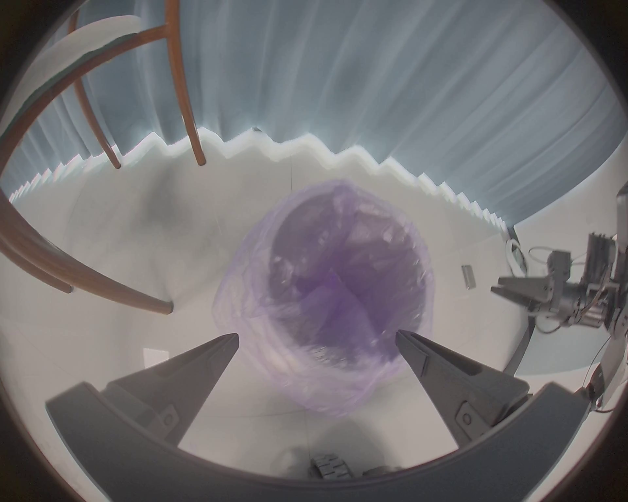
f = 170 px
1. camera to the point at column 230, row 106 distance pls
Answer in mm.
Roughly 362mm.
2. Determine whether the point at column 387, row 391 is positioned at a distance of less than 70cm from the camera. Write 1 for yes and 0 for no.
1
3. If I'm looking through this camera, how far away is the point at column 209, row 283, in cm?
Roughly 34.3cm.
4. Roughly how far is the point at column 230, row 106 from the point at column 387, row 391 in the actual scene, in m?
Roughly 0.919m.
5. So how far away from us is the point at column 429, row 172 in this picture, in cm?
Roughly 68.3cm.
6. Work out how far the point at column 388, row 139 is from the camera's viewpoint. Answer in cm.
Roughly 53.3cm.
